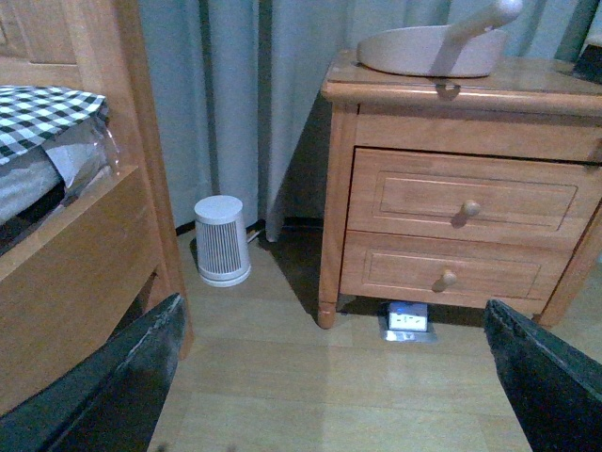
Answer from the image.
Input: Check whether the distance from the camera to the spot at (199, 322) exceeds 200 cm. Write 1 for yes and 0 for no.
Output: 0
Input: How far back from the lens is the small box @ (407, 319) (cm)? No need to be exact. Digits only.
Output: 79
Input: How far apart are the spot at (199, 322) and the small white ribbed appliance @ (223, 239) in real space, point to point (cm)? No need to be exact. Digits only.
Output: 19
